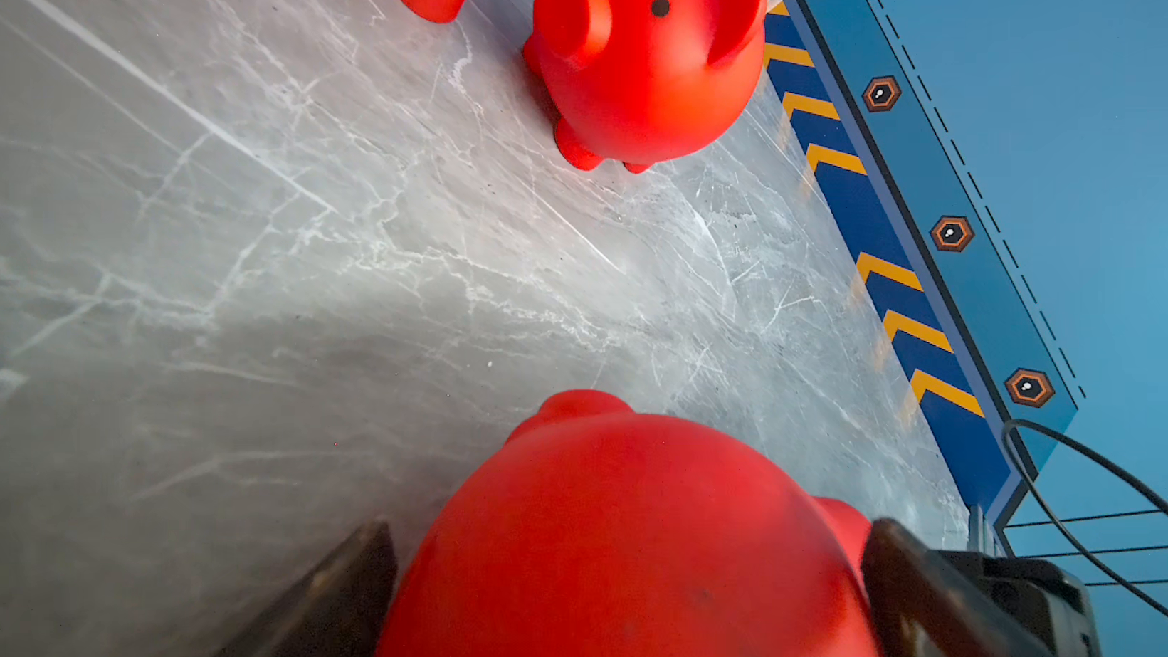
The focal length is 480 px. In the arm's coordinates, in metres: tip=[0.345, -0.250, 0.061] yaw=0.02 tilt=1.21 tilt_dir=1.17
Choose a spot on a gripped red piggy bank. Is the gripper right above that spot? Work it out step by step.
Gripped red piggy bank: pixel (643, 49)
Going straight down, the gripper lands at: (631, 548)
Error right in the picture ≈ 0.005 m
Error up in the picture ≈ 0.156 m
Picture right, in the arm's axes = (cos(yaw), sin(yaw)) = (cos(0.02), sin(0.02)) = (1.000, 0.020)
Picture up, in the arm's axes = (-sin(yaw), cos(yaw)) = (-0.020, 1.000)
Move = error right · picture right + error up · picture up = 0.005 · (1.000, 0.020) + 0.156 · (-0.020, 1.000) = (0.002, 0.156) m
New position = tip + move = (0.345, -0.250) + (0.002, 0.156) = (0.347, -0.094) m
Distance to move = √(0.002² + 0.156²) = 0.156 m
Lined up (within 0.02 m)? 0.156 ≥ 0.02, so no
